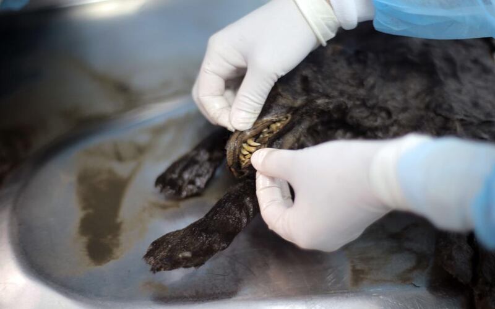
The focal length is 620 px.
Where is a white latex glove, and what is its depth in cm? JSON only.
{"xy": [329, 189], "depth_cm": 49.4}
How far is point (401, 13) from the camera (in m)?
0.577
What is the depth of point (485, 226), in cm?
43.2
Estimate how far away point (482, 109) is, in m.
0.622
